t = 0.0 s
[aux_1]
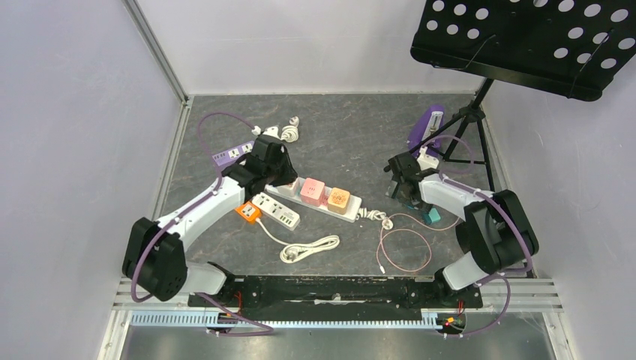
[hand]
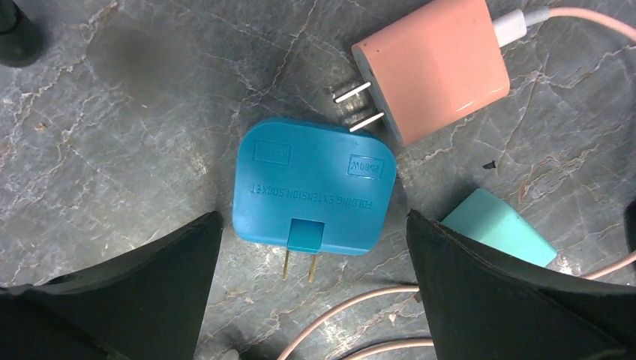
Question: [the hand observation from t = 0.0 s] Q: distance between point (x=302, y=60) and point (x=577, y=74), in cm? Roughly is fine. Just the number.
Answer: 12

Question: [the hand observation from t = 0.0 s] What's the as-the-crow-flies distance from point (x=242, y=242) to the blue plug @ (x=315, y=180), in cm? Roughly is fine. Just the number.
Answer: 5

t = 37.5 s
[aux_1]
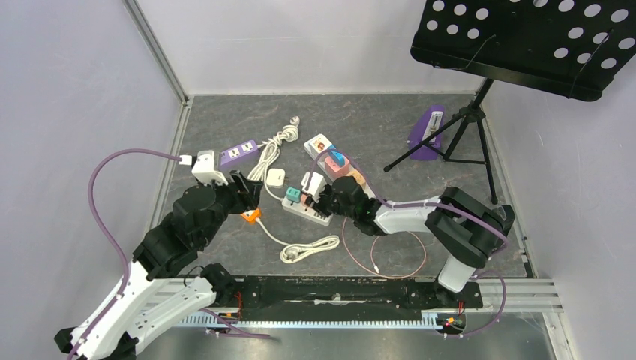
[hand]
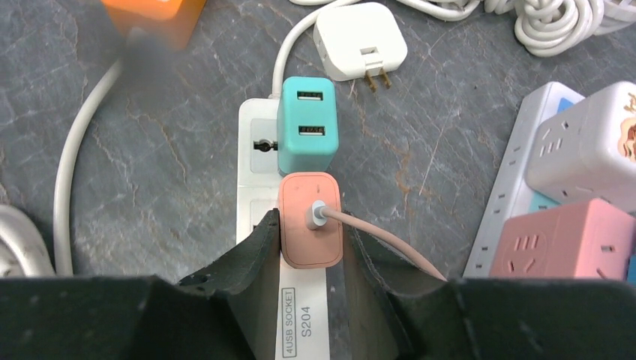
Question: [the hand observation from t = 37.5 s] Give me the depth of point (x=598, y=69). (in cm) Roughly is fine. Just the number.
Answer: 31

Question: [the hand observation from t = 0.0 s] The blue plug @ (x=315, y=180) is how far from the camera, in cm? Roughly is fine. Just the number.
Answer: 13

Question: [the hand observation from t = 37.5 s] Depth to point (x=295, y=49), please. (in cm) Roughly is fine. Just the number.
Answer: 25

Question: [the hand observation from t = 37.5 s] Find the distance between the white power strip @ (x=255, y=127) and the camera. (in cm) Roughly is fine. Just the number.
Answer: 19

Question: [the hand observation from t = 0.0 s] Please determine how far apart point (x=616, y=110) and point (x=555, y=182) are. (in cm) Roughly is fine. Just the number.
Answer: 4

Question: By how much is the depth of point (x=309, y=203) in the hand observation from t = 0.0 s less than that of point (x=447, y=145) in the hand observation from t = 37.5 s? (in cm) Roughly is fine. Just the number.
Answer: 12

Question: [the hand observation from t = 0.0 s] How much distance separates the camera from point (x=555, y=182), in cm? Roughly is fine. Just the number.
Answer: 16

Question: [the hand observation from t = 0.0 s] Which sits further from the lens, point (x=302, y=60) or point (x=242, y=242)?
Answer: point (x=242, y=242)

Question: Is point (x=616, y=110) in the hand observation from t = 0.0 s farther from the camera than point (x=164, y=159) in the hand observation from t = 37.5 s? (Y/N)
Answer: N

